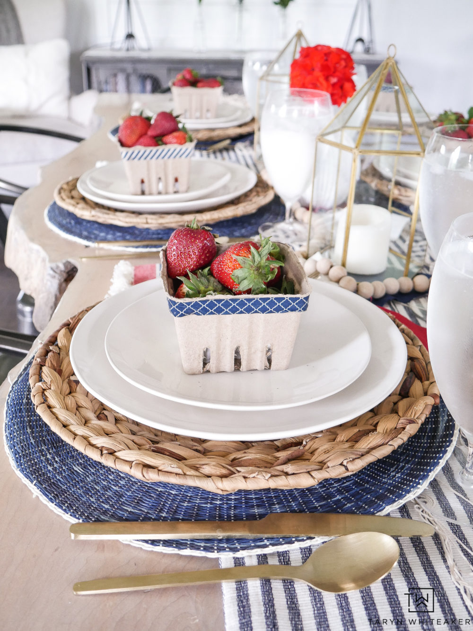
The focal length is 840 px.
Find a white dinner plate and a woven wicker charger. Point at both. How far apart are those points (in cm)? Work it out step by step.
White dinner plate: at (239, 421), depth: about 62.9 cm
Woven wicker charger: at (224, 455), depth: about 63.1 cm
Offset across the image: about 2.8 cm
Depth offset = 63.1 - 62.9 = 0.2 cm
Distance = sqrt(offset across the image^2 + depth offset^2) = sqrt(2.8^2 + 0.2^2) = 2.8 cm
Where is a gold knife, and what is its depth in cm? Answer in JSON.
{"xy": [256, 528], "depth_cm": 58.8}
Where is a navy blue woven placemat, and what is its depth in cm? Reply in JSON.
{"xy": [178, 501], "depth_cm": 61.8}
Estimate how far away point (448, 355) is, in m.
0.570
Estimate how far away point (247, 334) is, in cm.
68.8
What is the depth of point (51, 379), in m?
0.690
